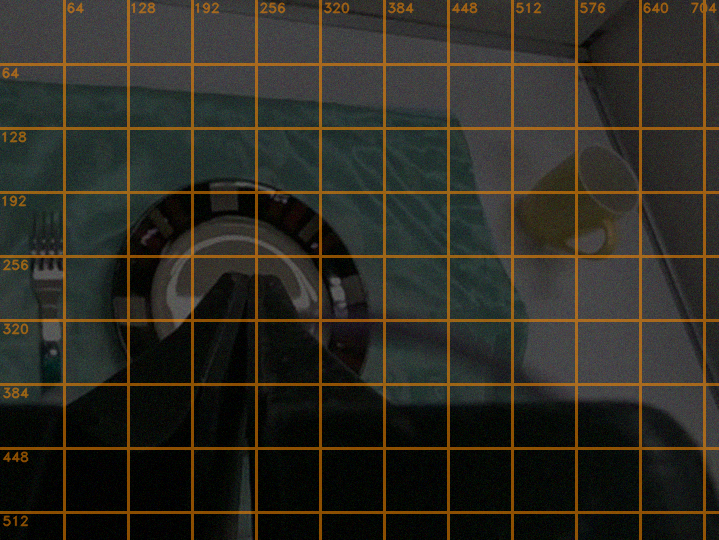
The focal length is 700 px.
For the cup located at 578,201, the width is 11.7 centimeters.
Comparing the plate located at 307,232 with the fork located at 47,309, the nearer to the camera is the fork.
